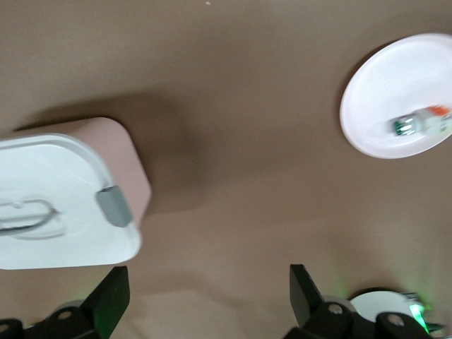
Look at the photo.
Depth to the white plate at pixel (407, 77), please.
(A) 71.6 cm
(B) 39.8 cm
B
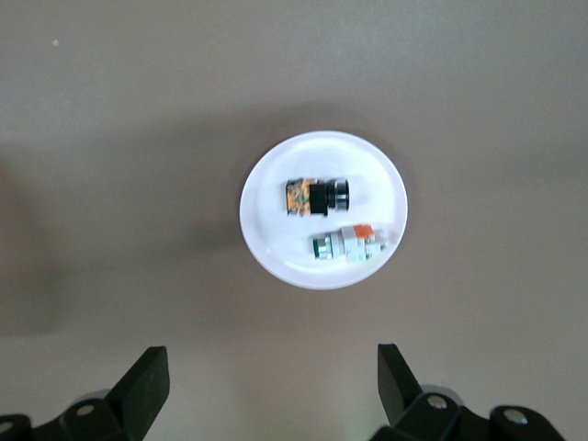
Depth to the white plate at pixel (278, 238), please.
(A) 29.8 cm
(B) 42.0 cm
(C) 59.2 cm
B
